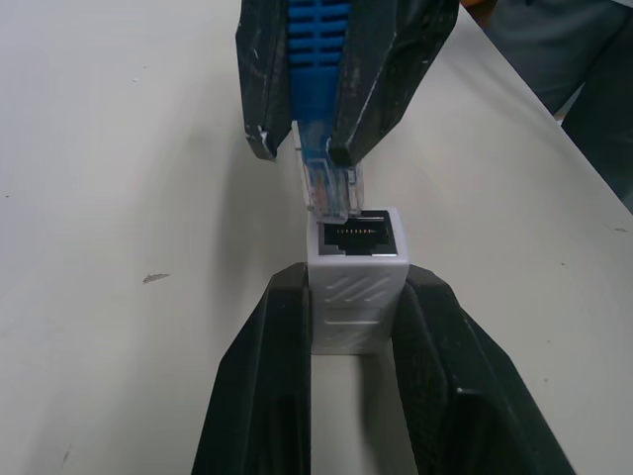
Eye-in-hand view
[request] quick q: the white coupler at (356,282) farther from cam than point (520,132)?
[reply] Nope
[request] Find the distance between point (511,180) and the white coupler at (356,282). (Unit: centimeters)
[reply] 10.5 centimeters
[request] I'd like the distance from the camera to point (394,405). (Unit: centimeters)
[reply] 9.0 centimeters
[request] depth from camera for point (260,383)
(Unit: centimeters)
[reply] 6.0 centimeters
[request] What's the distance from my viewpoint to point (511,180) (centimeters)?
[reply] 15.3 centimeters
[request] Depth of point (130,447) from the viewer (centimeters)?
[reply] 8.4 centimeters
